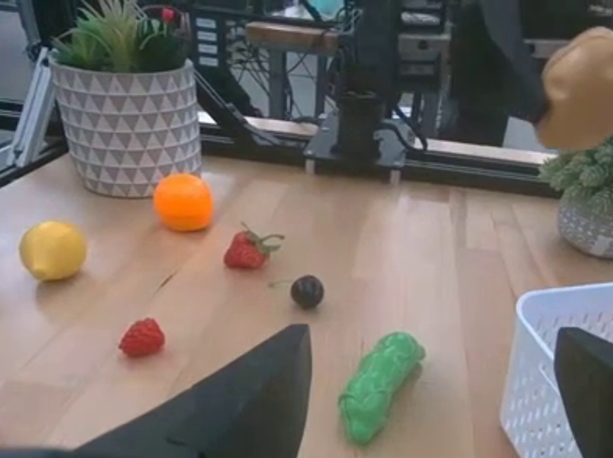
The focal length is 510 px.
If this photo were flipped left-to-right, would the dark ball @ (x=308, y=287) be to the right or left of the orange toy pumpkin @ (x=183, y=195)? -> Left.
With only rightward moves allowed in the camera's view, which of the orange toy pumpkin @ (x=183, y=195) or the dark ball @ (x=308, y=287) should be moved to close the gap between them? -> The orange toy pumpkin.
